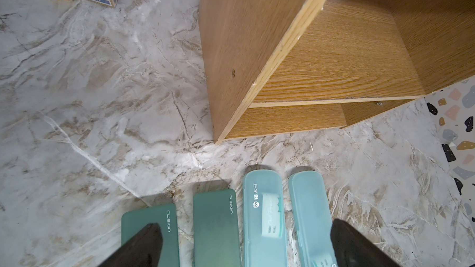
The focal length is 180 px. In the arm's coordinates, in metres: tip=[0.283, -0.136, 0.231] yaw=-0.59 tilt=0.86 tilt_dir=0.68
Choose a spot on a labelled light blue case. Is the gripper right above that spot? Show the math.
Labelled light blue case: at (266, 257)
Going straight down, the gripper lands at: (205, 208)
Gap right in the picture: about 0.104 m
Gap up in the picture: about -0.071 m
Picture right, in the arm's axes = (cos(yaw), sin(yaw)) = (cos(-0.59), sin(-0.59)) = (0.831, -0.556)
Picture up, in the arm's axes = (-sin(yaw), cos(yaw)) = (0.556, 0.831)
Move = gap right * picture right + gap up * picture up = 0.104 * (0.831, -0.556) + (-0.071) * (0.556, 0.831) = (0.047, -0.117) m
Goal = tip + move = (0.283, -0.136) + (0.047, -0.117) = (0.330, -0.253) m
Length of the move = sqrt(0.047^2 + (-0.117)^2) = 0.126 m
Lined up (within 0.02 m)? 0.126 >= 0.02, so no
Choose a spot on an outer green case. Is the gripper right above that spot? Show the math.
Outer green case: at (217, 250)
Going straight down, the gripper lands at: (205, 208)
Gap right in the picture: about 0.022 m
Gap up in the picture: about -0.055 m
Picture right, in the arm's axes = (cos(yaw), sin(yaw)) = (cos(-0.59), sin(-0.59)) = (0.831, -0.556)
Picture up, in the arm's axes = (-sin(yaw), cos(yaw)) = (0.556, 0.831)
Move = gap right * picture right + gap up * picture up = 0.022 * (0.831, -0.556) + (-0.055) * (0.556, 0.831) = (-0.012, -0.058) m
Goal = tip + move = (0.283, -0.136) + (-0.012, -0.058) = (0.271, -0.194) m
Length of the move = sqrt((-0.012)^2 + (-0.058)^2) = 0.059 m
Lined up (within 0.02 m)? 0.059 >= 0.02, so no
